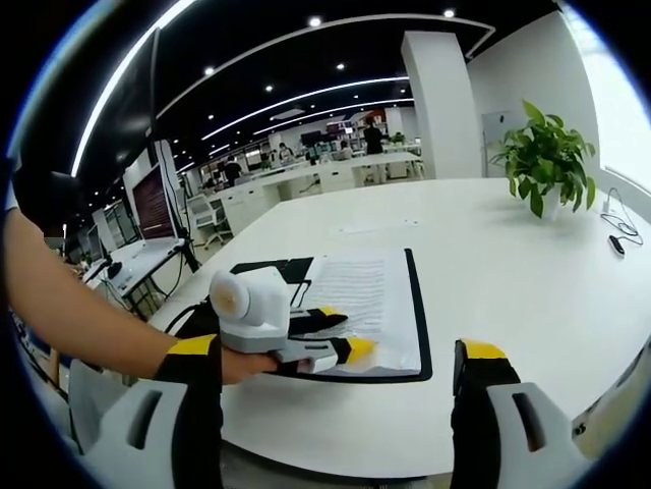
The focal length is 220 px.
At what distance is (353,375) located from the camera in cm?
23.4

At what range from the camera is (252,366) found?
0.180 m

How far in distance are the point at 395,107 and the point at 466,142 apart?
430.2 cm

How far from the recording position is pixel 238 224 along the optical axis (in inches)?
109.49

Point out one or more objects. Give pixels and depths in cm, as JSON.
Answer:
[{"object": "folder", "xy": [413, 306], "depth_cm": 31.0}, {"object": "page", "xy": [362, 285], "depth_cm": 38.3}]

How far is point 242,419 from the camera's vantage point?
19.1cm

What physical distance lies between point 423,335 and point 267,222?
0.832 meters

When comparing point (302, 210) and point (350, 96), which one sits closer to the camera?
point (302, 210)

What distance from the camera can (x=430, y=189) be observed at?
0.875 m

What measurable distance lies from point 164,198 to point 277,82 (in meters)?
4.556

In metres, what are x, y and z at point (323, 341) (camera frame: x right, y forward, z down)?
(-0.011, 0.227, 0.103)

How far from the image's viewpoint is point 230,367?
0.167m

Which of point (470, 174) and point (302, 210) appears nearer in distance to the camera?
point (302, 210)

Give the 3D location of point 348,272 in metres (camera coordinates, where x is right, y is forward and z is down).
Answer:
(0.029, 0.430, 0.045)

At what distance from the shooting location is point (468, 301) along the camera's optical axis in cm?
29.3

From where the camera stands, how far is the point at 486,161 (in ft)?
8.624

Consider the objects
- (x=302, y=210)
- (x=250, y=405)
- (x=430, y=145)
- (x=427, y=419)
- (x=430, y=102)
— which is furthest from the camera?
(x=430, y=145)

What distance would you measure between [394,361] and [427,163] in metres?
3.021
